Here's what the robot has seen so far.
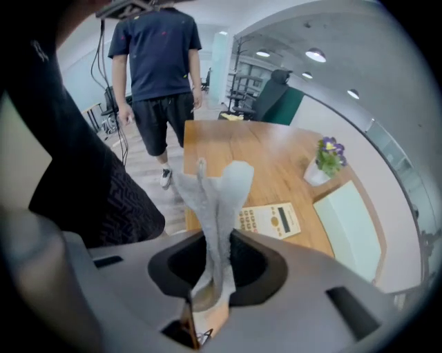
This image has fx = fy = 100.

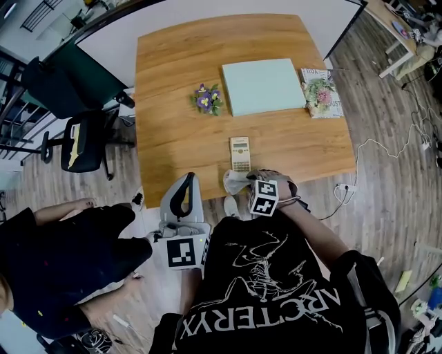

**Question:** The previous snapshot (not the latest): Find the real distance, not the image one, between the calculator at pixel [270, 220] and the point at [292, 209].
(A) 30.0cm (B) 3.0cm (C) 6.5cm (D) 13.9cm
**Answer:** C

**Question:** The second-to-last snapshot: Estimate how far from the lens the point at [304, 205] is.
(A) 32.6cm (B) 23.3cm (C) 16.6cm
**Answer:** B

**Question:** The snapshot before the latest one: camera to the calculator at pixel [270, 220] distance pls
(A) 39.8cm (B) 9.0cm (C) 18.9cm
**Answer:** C

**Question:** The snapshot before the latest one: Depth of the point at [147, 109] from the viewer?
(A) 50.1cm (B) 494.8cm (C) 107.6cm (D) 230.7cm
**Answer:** A

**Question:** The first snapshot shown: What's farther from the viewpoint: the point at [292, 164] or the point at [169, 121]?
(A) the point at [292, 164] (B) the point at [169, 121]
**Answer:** B

